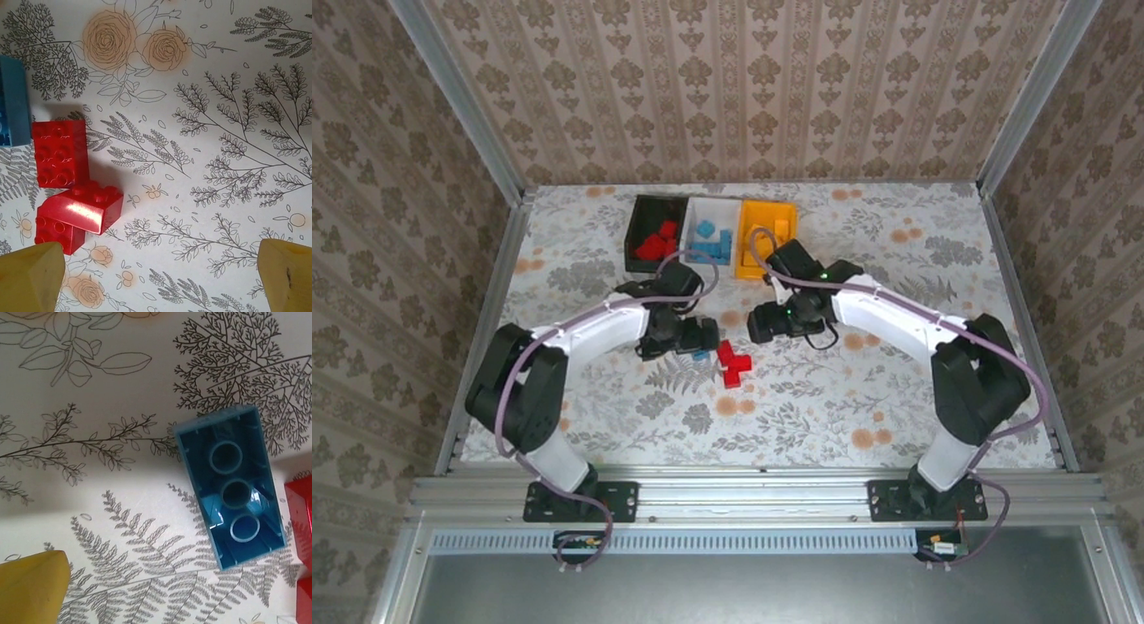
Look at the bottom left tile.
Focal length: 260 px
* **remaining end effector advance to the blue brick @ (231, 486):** 0.9 inches
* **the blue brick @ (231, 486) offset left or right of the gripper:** Right 0.6 inches
